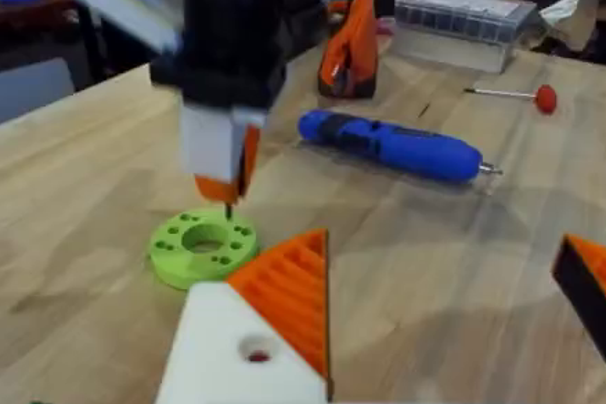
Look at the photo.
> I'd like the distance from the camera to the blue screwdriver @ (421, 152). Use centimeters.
It's about 51.7 centimeters away.
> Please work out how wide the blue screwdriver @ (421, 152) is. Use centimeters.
Close to 4.3 centimeters.
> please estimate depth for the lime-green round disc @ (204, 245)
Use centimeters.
It's roughly 43.4 centimeters from the lens.
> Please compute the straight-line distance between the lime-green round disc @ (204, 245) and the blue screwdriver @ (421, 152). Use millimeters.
Approximately 238 millimeters.
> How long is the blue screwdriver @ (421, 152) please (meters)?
Roughly 0.230 meters.
